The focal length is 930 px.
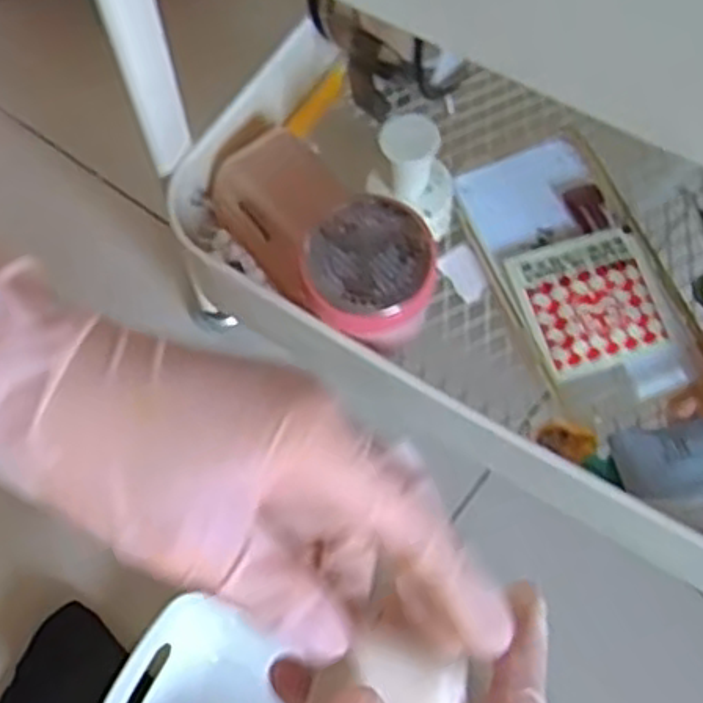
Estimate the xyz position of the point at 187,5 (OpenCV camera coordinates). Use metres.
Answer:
(-0.130, -0.273, 0.744)

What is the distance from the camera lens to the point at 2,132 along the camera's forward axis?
725 mm

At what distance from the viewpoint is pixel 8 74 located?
763mm

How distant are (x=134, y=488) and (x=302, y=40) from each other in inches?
11.21

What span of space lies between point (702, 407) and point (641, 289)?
0.06 m

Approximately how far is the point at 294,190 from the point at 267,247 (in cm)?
3.8

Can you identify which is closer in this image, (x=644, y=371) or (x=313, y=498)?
(x=313, y=498)

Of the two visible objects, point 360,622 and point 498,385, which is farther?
point 498,385

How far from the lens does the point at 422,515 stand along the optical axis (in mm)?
252

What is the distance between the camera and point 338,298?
0.37 metres

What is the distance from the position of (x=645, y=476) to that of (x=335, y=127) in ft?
0.77

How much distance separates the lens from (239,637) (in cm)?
50.2

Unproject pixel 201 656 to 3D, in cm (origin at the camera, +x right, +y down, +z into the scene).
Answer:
(-8.1, 16.5, 49.4)

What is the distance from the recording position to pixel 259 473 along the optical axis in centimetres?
23.5

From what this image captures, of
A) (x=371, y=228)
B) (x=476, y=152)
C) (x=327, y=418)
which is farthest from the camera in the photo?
(x=476, y=152)

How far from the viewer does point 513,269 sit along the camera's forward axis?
438mm

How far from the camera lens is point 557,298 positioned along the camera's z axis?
0.43 metres

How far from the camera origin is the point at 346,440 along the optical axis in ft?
0.80

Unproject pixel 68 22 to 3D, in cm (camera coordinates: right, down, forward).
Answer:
(-22.3, -25.8, 73.9)

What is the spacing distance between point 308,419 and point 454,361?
8.01 inches

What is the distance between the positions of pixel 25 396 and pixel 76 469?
2.2 centimetres

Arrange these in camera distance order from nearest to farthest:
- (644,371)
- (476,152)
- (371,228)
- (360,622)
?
(360,622)
(371,228)
(644,371)
(476,152)

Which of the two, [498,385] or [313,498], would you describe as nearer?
[313,498]
